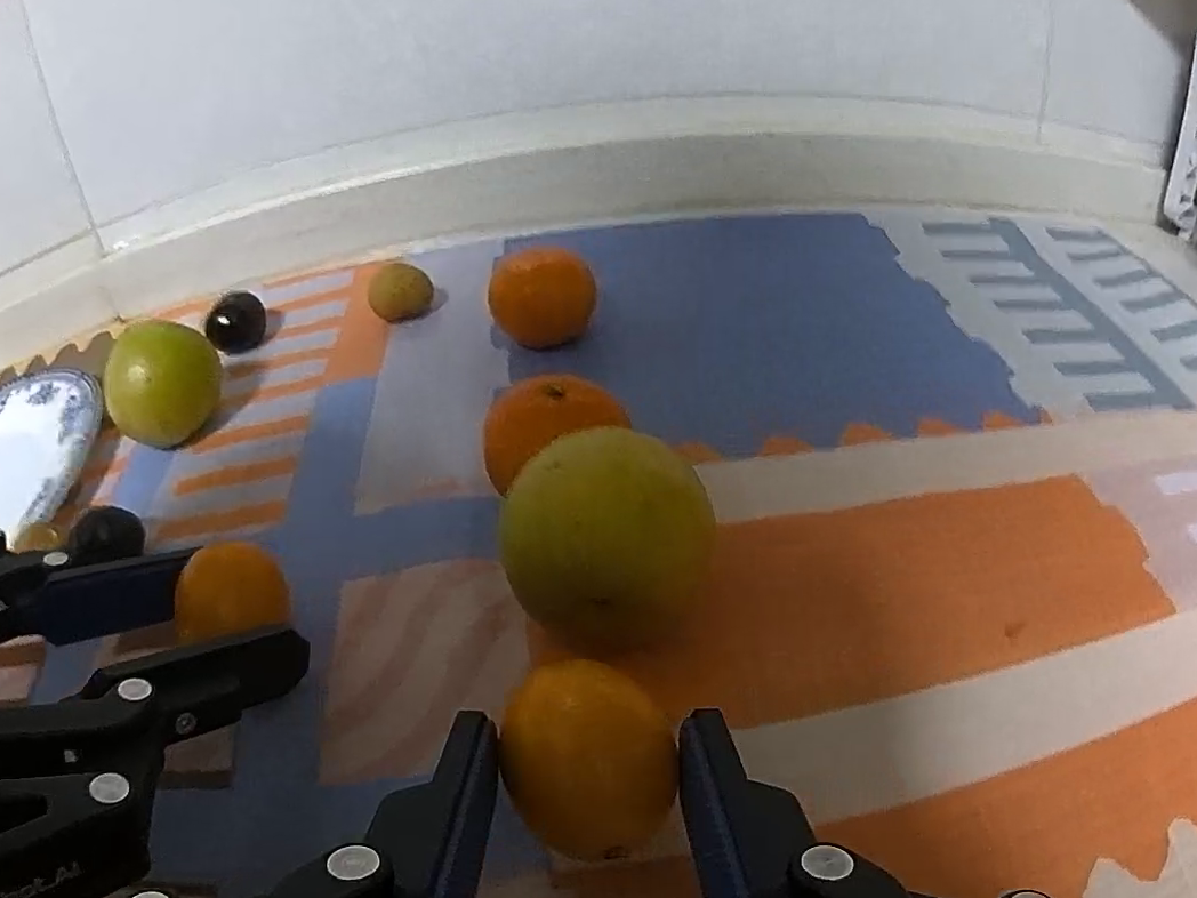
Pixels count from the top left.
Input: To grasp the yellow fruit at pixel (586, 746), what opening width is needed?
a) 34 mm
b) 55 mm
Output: a
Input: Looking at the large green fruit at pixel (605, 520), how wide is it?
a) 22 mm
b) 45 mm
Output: b
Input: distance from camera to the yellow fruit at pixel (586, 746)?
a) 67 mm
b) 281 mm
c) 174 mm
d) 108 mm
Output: d
